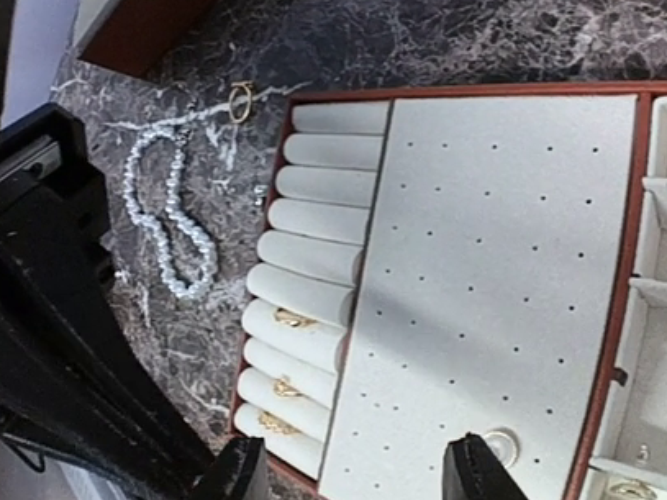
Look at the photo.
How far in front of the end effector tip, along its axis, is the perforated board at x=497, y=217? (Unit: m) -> 0.079 m from the fingertips.
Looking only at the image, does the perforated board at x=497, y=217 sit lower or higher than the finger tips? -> In the image, the perforated board at x=497, y=217 appears higher than the finger tips.
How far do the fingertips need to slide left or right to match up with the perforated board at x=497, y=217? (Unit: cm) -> 4.2 cm to the right to line up with the perforated board at x=497, y=217.
